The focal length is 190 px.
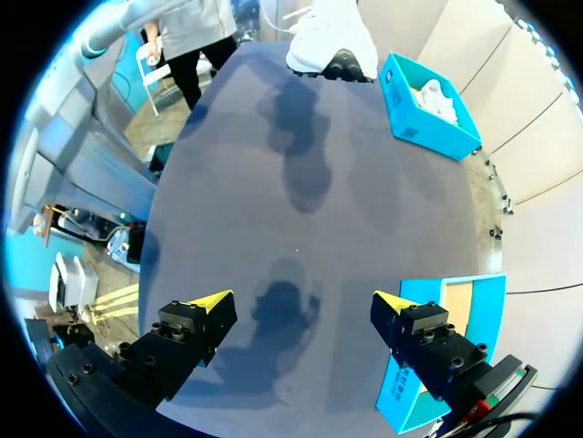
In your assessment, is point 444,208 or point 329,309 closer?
point 329,309

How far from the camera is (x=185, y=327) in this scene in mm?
64

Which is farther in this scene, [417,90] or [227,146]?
[417,90]

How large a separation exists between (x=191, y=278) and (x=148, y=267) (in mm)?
141

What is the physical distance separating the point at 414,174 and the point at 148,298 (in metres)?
0.78

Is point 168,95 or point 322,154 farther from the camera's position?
point 168,95

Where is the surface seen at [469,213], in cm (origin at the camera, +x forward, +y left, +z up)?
(45.6, -54.3, 3.8)

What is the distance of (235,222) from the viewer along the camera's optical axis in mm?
399

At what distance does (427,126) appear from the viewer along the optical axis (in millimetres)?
407

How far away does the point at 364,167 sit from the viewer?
17.90 inches

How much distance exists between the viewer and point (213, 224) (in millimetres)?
394

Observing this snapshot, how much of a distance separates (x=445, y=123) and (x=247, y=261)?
623 mm

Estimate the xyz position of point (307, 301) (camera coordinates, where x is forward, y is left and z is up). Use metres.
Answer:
(0.372, -0.006, -0.158)

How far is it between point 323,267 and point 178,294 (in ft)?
1.11

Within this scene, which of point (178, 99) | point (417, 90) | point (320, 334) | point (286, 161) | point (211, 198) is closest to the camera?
point (320, 334)

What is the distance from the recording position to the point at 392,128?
1.632 ft

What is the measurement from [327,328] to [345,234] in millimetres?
207

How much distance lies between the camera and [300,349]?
34.6 centimetres

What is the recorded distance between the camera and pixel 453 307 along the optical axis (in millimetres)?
386

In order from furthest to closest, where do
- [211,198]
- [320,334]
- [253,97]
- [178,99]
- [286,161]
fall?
[178,99], [253,97], [286,161], [211,198], [320,334]

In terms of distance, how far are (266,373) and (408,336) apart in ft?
1.31

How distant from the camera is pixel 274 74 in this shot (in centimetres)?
53.0

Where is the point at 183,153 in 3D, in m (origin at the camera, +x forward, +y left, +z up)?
(0.431, 0.335, 0.196)
